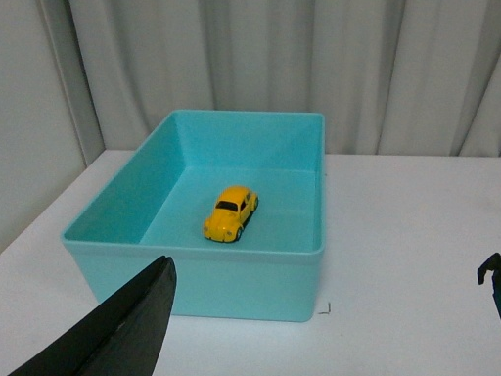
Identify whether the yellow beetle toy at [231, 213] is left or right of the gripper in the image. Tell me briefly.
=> Left for the yellow beetle toy at [231, 213].
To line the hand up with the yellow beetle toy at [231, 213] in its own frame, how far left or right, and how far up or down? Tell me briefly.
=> Go 81 mm left and 208 mm down.
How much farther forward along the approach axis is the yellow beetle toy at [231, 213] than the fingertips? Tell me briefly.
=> 314 mm forward.
